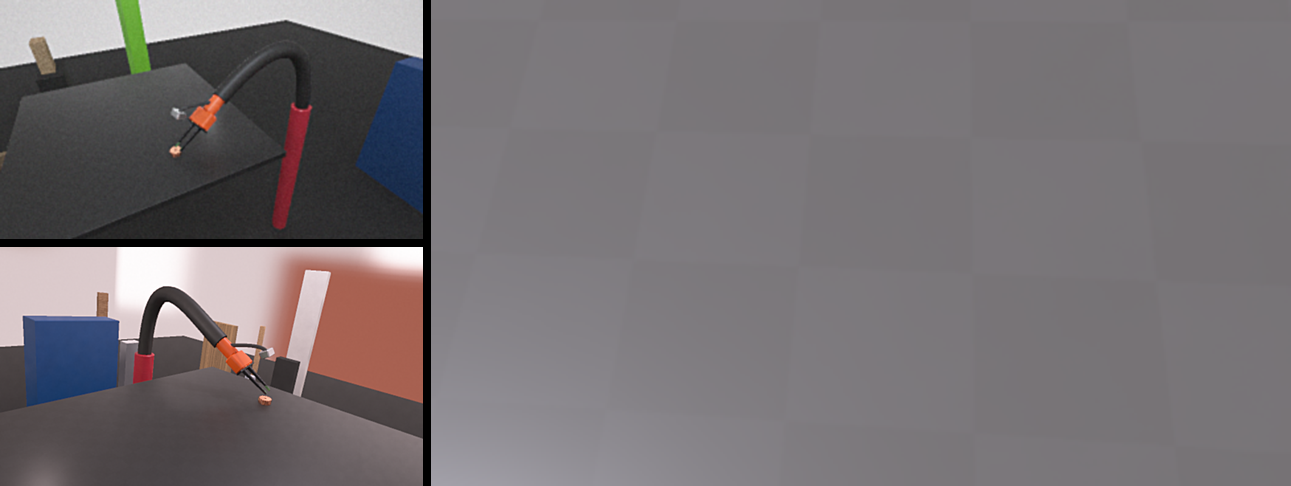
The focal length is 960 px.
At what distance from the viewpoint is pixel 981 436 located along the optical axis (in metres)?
0.169

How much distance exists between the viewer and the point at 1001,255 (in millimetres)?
190

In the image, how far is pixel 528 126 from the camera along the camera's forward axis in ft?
0.677

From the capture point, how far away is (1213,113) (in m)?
0.211

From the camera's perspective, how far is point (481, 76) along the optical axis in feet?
0.703
